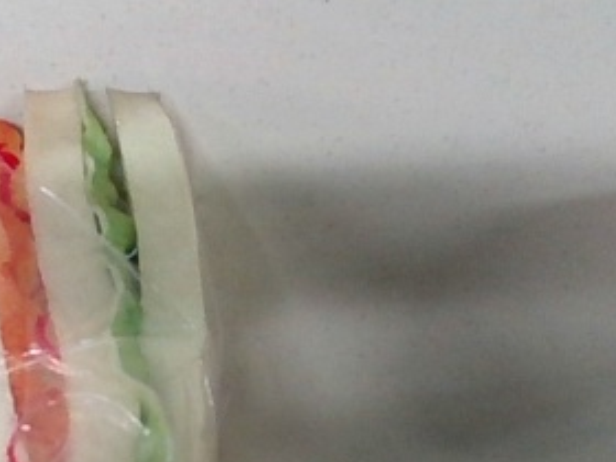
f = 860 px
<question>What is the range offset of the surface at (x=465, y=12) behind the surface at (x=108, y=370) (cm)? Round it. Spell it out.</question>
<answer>Six centimetres</answer>
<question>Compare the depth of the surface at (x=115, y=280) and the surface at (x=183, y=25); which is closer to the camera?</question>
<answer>The surface at (x=115, y=280)</answer>
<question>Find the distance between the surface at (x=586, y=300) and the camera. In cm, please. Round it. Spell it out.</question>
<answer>Twenty centimetres</answer>
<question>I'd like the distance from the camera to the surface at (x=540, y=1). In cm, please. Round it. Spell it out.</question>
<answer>Nineteen centimetres</answer>
